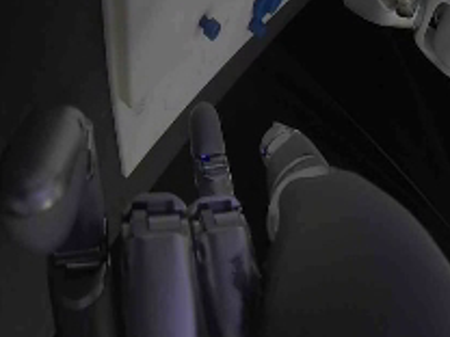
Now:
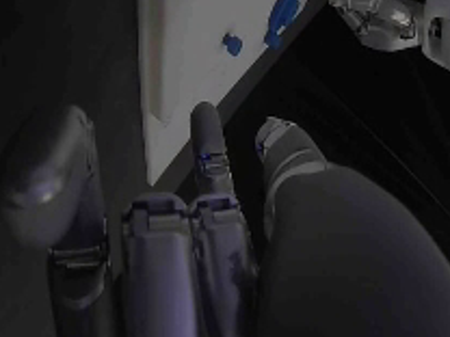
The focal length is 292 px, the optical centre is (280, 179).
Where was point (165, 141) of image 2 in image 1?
[139, 130]
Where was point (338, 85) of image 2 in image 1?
[326, 78]
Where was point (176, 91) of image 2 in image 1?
[147, 76]
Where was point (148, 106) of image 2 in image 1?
[117, 92]
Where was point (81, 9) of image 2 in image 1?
out of view
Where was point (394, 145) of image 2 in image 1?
[382, 141]
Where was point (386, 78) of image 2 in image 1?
[375, 73]
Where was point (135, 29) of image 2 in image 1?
[99, 6]
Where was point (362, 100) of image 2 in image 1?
[350, 94]
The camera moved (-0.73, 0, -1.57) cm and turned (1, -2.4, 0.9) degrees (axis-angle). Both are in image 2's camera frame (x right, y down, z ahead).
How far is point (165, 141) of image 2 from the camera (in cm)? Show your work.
In image 1: (139, 130)
Lens distortion: too large to triangulate
Depth by eye ≈ 26.1 cm
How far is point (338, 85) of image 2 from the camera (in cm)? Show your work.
In image 1: (326, 78)
Lens distortion: too large to triangulate
Depth by eye ≈ 86.4 cm
